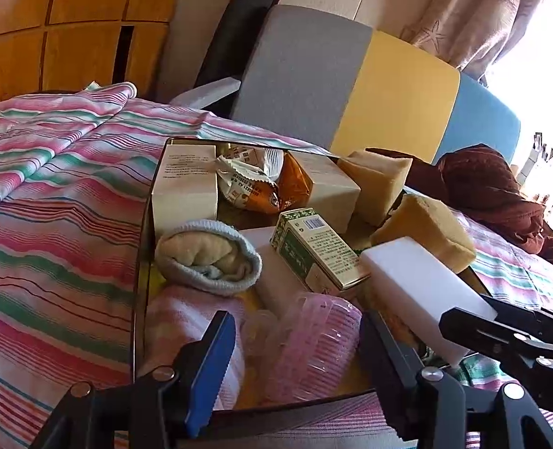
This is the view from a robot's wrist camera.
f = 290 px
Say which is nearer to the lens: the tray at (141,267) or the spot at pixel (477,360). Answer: The tray at (141,267)
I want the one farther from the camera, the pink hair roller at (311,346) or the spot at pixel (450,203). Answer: The spot at pixel (450,203)
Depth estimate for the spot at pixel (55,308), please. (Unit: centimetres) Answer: 15.4 cm
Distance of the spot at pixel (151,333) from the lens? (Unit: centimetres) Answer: 12.7 cm
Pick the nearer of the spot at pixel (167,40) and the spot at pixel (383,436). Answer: The spot at pixel (383,436)
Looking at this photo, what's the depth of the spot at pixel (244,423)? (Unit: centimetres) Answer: 10.7 cm
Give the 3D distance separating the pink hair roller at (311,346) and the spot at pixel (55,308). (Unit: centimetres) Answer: 17.1 cm
